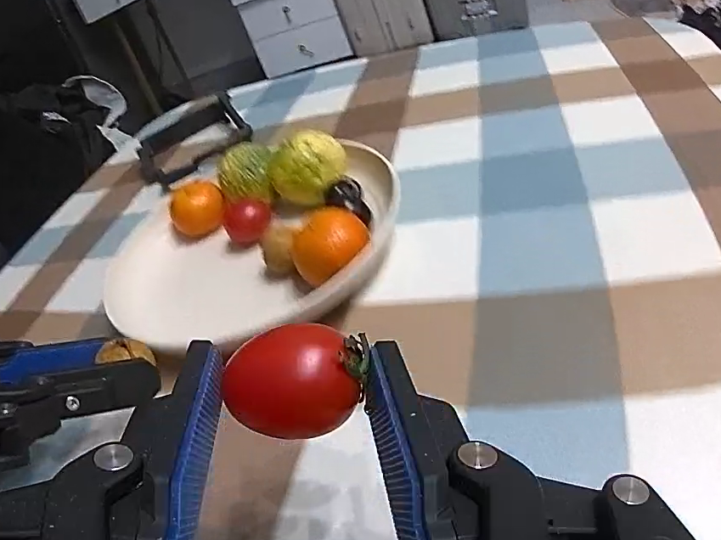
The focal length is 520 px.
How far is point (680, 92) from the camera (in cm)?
30.0
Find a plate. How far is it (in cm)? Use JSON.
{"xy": [171, 289], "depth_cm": 33.2}
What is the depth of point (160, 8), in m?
2.243
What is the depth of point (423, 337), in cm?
23.0
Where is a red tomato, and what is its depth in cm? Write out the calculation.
Location: (289, 385)
Edge pixels: (271, 331), (306, 437)
Size in the image = sqrt((306 - 271)**2 + (437 - 331)**2) = 112 px
Physical size ~ 2.7 cm
Depth = focal length * physical size / size in the image = 520 * 2.7 / 112 = 12.5 cm
